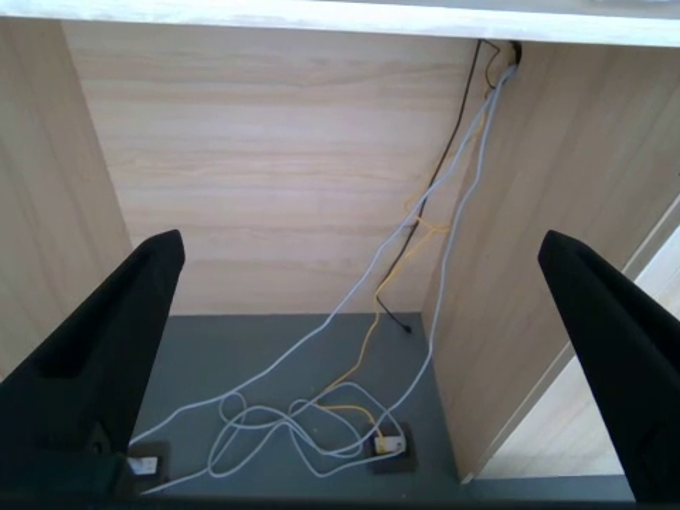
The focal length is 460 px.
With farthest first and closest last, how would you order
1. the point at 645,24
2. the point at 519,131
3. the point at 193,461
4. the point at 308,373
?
the point at 308,373 → the point at 193,461 → the point at 519,131 → the point at 645,24

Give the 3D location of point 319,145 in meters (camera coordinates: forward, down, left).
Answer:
(0.920, -0.205, 0.037)

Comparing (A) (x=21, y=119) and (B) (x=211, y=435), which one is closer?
(A) (x=21, y=119)

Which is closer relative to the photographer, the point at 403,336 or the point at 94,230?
the point at 94,230

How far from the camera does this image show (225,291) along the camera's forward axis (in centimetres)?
117.8

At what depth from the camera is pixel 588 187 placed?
620 mm

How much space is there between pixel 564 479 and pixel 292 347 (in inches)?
25.53

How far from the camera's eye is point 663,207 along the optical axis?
1.658 ft

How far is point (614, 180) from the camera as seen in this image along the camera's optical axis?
0.578 m

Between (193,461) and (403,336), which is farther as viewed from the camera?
(403,336)

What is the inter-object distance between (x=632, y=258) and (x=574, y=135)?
19.5cm

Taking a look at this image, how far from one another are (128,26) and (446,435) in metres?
1.012

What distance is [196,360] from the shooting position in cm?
114.6

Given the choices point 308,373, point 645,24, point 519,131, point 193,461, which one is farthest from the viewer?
point 308,373

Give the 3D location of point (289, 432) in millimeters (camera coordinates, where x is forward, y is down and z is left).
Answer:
(1061, 399, 110)

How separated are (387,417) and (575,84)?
0.773 meters

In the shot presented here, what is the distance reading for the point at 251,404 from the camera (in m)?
1.092

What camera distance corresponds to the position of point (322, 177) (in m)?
0.970

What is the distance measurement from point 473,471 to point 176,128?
34.35 inches

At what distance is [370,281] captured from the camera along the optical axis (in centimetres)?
119.2

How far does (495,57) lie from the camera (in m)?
0.818

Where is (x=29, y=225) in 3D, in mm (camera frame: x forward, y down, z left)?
(651, -39, 422)

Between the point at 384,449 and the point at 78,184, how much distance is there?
80.2 centimetres
